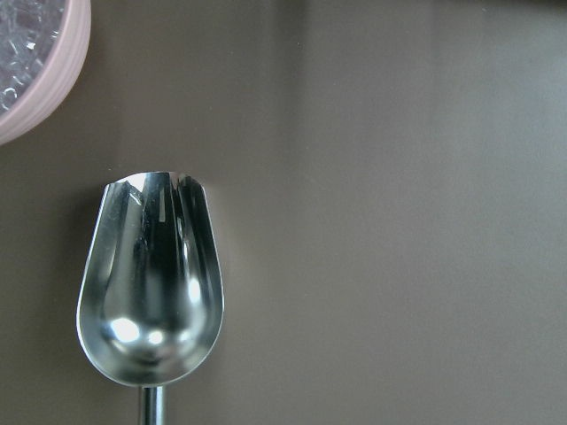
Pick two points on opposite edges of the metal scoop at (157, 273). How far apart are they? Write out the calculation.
Physical span ≈ 14.6 cm
Endpoints: (135, 385), (177, 174)
Apparent span = √((177 - 135)² + (385 - 174)²) = 215 px
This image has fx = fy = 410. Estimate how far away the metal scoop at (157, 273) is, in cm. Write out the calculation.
Depth = focal length × physical span / apparent span = 410 × 14.6 / 215 = 27.8 cm
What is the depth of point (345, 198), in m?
0.32
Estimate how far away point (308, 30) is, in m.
0.31
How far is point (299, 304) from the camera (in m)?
0.32
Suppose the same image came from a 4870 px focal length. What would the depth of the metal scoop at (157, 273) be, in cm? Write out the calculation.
Depth = focal length × physical span / apparent span = 4870 × 14.6 / 215 = 330.7 cm
